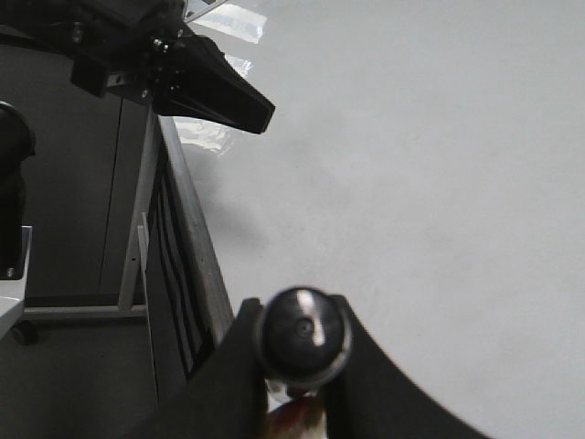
> Give me the depth of pixel x=237, y=43. Report lengths in inches. Round it.
About 27 inches
> Give me the depth of the whiteboard at x=439, y=183. Report lengths in inches. Round it.
About 14 inches
> Give me the depth of the marker at x=302, y=334. Report lengths in inches. Round it.
About 3 inches
> Give me the depth of pixel x=357, y=359. Report lengths in inches. Round it.
About 3 inches
> Give me the depth of pixel x=294, y=418. Report lengths in inches. Round it.
About 4 inches
> Give me the depth of pixel x=472, y=47. Report lengths in inches. Round it.
About 18 inches
> Estimate how far from the lens pixel x=60, y=281 is. Report lengths in inches. Round it.
About 47 inches
